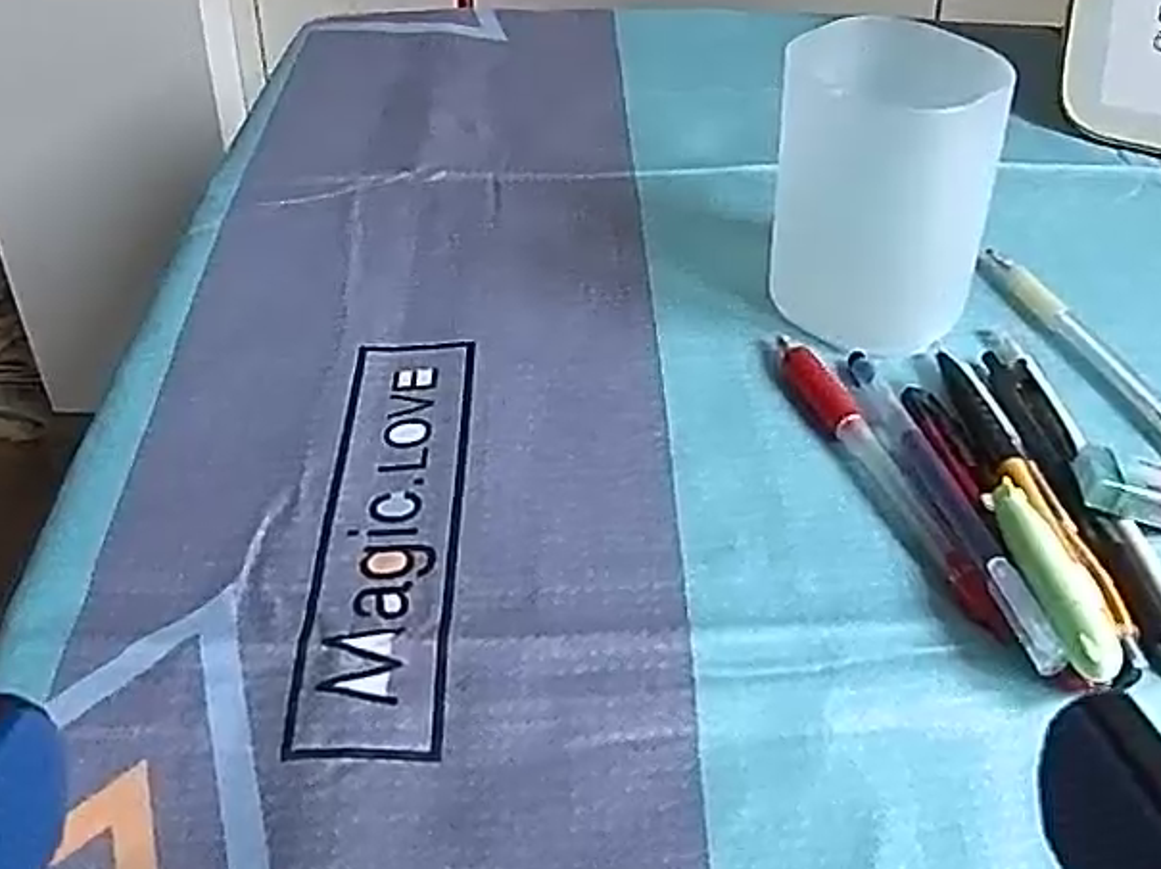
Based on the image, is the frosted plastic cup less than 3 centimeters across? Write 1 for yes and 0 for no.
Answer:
0
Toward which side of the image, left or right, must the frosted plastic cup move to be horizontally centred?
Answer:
left
